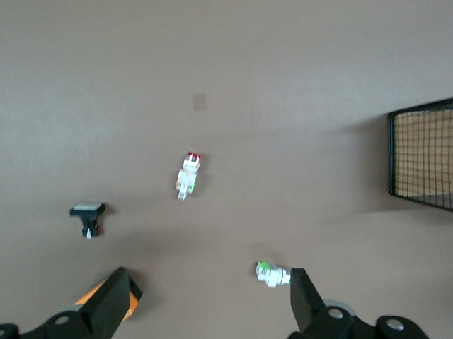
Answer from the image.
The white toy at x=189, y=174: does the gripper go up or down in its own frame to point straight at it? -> Up.
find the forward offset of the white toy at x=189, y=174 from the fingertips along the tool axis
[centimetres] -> 31.4 centimetres.
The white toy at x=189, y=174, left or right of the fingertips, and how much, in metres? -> Left by 0.058 metres.
